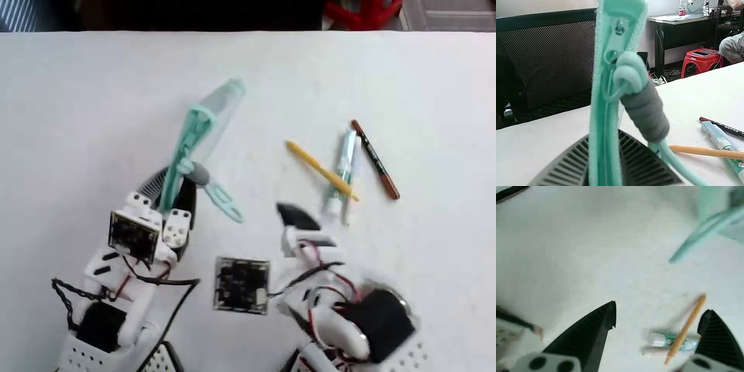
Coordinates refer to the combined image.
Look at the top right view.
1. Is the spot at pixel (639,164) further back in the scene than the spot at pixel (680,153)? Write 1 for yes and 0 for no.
0
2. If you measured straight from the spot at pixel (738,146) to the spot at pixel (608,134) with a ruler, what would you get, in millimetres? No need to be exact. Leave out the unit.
293
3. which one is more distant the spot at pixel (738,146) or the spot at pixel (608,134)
spot at pixel (738,146)
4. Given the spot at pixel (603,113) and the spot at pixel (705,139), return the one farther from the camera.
spot at pixel (705,139)
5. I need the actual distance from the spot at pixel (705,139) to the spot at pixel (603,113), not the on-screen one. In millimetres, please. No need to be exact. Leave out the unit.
296
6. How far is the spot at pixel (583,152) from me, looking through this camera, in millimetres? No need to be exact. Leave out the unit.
101
